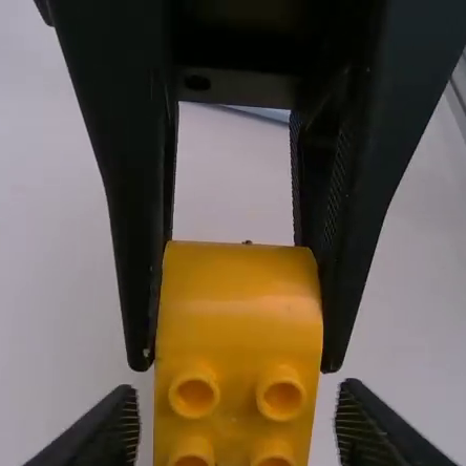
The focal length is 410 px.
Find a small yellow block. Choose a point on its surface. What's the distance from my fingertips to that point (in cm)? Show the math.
Where the fingertips would meet: pixel (238, 404), depth ≈ 9.5 cm
Small yellow block: pixel (240, 340), depth ≈ 7.6 cm
Forward = object depth - fingertip depth = 7.6 - 9.5 = -1.9 cm
Right of the fingertips ≈ 0.0 cm
Down from the fingertips ≈ -1.9 cm
Straight-line distance = √(forward² + right² + down²) = √((-1.9)² + 0.0² + (-1.9)²) = 2.7 cm
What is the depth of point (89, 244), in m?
0.307
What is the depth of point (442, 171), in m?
0.474
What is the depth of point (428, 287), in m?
0.352
